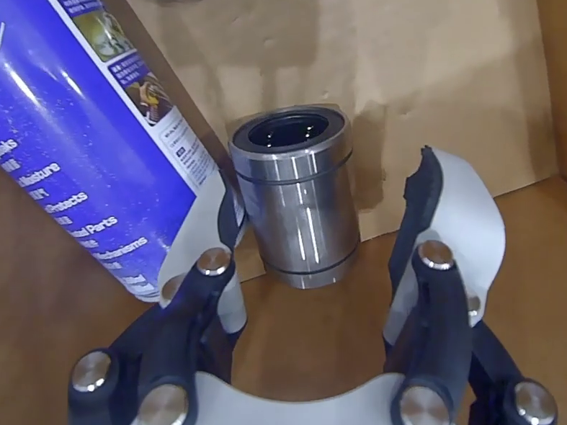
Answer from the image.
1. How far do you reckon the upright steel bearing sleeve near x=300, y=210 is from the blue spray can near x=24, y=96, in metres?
~0.100 metres.
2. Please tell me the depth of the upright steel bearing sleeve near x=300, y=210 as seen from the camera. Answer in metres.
~0.140 metres.
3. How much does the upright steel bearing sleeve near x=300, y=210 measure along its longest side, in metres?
~0.084 metres.
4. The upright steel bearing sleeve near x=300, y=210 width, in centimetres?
~4.6 centimetres.
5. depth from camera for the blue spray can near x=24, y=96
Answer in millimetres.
~103 millimetres.
